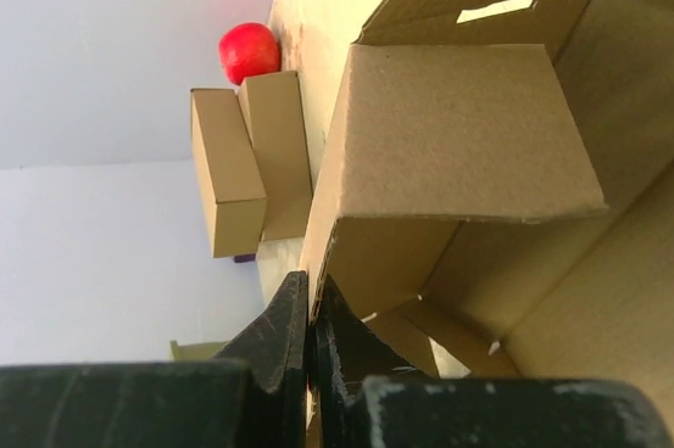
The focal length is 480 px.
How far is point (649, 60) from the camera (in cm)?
16.3
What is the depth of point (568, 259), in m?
0.20
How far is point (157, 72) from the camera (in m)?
0.69
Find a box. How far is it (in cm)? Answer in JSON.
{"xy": [224, 158], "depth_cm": 49.6}
